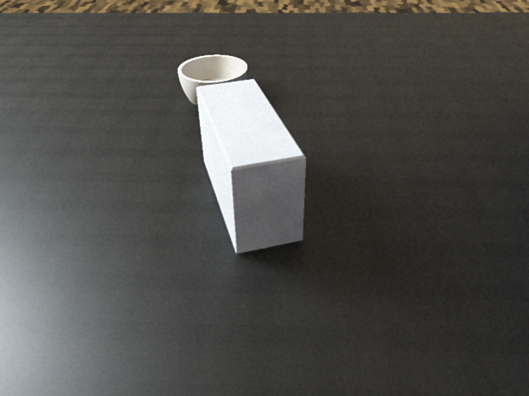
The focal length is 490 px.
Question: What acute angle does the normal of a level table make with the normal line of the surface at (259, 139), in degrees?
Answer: 0 degrees

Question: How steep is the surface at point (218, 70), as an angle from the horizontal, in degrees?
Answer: 76 degrees

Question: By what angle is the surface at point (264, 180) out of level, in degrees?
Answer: 90 degrees

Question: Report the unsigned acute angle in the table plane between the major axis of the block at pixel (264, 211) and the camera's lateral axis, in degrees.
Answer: 74 degrees

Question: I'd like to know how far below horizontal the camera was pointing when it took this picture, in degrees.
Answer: 37 degrees

